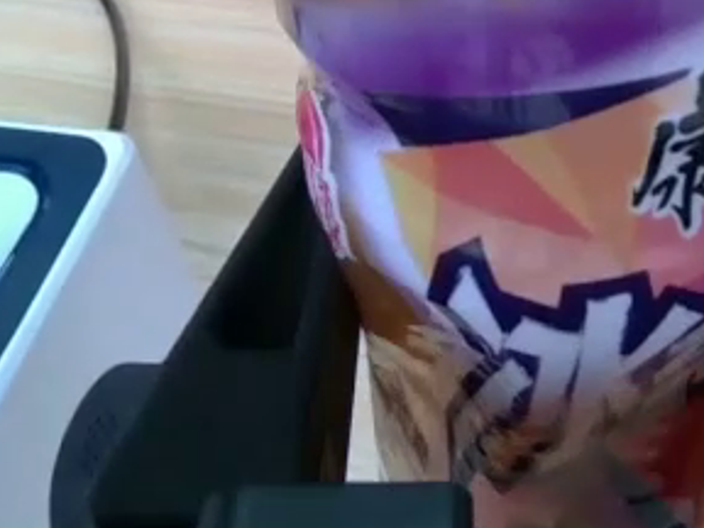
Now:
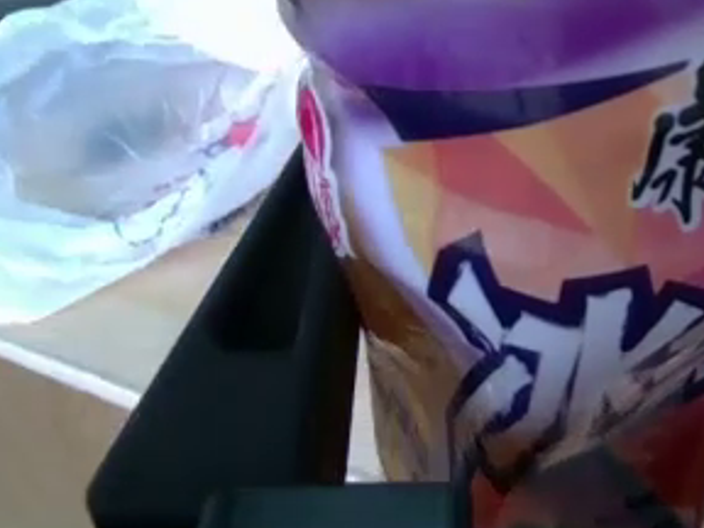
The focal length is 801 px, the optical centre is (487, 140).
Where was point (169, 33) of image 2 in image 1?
out of view
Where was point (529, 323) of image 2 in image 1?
moved
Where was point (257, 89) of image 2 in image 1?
out of view
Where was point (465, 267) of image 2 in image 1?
on the gripper
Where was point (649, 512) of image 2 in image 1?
on the gripper
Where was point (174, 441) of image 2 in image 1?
on the gripper
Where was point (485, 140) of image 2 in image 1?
moved
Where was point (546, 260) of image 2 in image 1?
moved
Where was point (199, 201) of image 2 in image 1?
out of view
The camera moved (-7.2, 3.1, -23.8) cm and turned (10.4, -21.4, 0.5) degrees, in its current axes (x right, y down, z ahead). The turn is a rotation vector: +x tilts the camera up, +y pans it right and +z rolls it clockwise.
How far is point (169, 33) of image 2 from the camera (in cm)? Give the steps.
Same point in image 1: out of view, so can't triangulate
Depth ≈ 70.1 cm
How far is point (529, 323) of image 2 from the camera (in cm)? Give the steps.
Same point in image 1: it moved, so can't triangulate
Depth ≈ 7.7 cm
